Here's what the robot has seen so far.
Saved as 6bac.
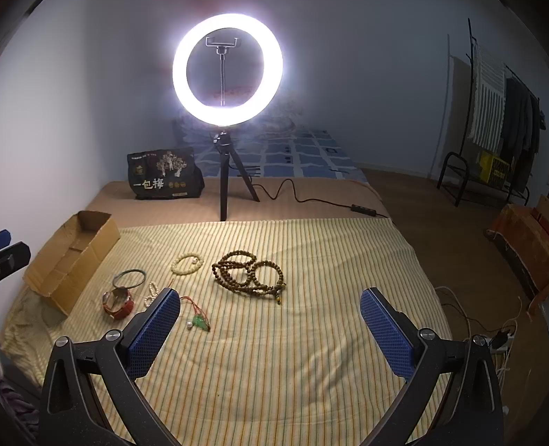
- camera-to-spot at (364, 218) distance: 49.2 cm
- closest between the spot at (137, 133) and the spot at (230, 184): the spot at (230, 184)
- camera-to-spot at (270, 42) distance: 28.3 cm
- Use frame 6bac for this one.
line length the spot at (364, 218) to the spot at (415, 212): 98.0 cm
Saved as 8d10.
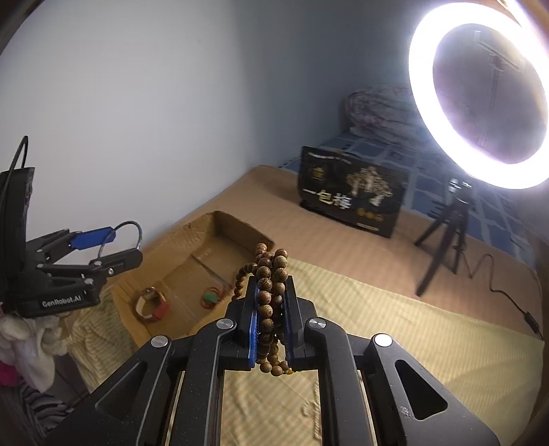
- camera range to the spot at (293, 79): 64.2 cm
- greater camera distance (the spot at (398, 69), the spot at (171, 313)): the spot at (398, 69)
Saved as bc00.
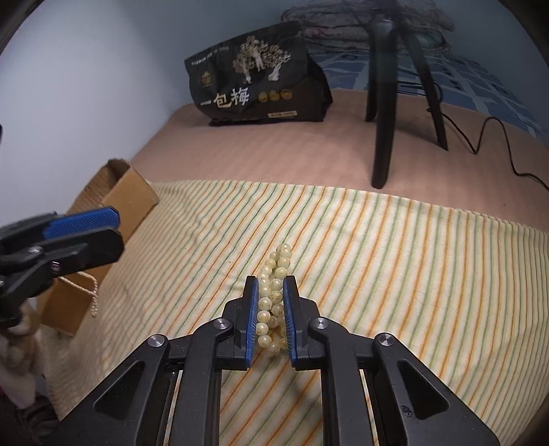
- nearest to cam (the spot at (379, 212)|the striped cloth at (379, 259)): the striped cloth at (379, 259)
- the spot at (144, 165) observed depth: 36.6 cm
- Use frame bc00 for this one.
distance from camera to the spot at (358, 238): 13.9 cm
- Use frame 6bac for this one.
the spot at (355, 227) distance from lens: 46.4 cm
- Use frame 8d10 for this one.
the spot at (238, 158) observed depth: 60.1 cm
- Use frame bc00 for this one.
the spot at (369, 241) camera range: 13.5 cm
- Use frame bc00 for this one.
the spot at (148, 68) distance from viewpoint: 38.7 cm
